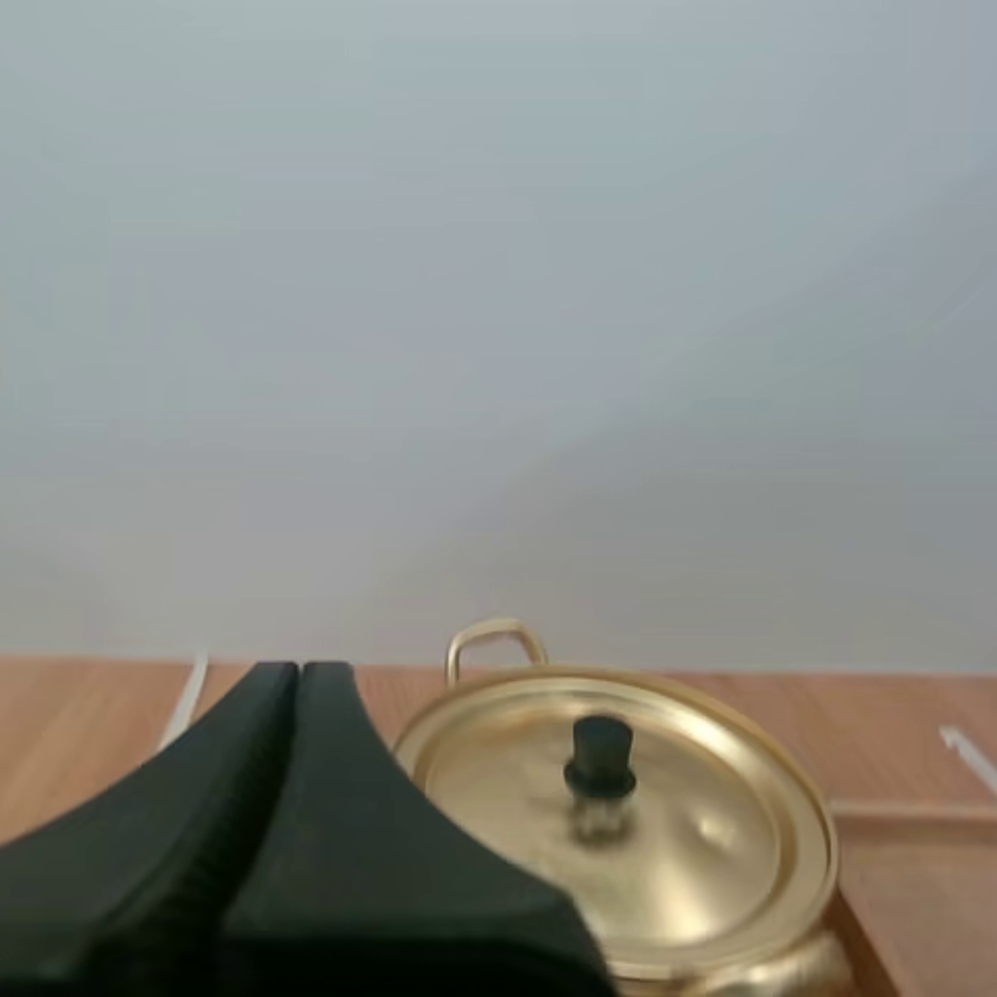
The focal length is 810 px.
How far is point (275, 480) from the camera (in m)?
0.491
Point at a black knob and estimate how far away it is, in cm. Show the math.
Location: (597, 773)
Edges: (600, 715), (600, 798)
Apparent span = 798 - 715 = 83 px
Real span ≈ 3.1 cm
Distance from the camera = focal length × real span / apparent span = 810 × 3.1 / 83 = 30.3 cm
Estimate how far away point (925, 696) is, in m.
0.494
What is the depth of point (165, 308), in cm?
45.6
